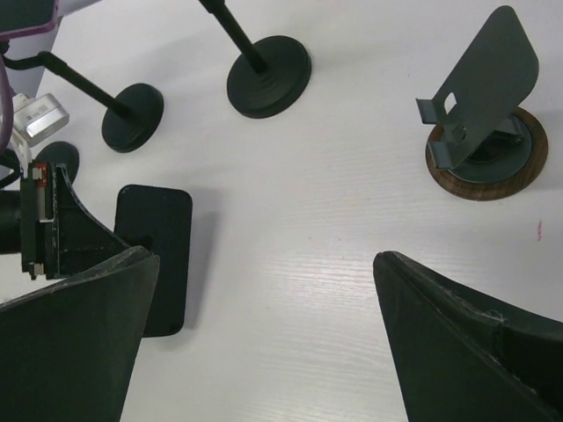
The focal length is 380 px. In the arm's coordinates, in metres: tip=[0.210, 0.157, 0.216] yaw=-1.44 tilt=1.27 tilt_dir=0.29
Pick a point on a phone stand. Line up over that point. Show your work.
Phone stand: at (486, 123)
Spot straight below the gripper: (379, 307)
Gap right in the image: about 0.099 m
Gap up in the image: about 0.106 m
Image right, in the arm's axes = (cos(yaw), sin(yaw)) = (cos(-1.44), sin(-1.44)) = (0.130, -0.991)
Image up, in the arm's axes = (-sin(yaw), cos(yaw)) = (0.991, 0.130)
Move = gap right * image right + gap up * image up = 0.099 * (0.130, -0.991) + 0.106 * (0.991, 0.130) = (0.118, -0.084) m
Target = tip + move = (0.210, 0.157) + (0.118, -0.084) = (0.328, 0.073) m
Length of the move = sqrt(0.118^2 + (-0.084)^2) = 0.145 m
Lined up already (within 0.02 m)? 0.145 >= 0.02, so no
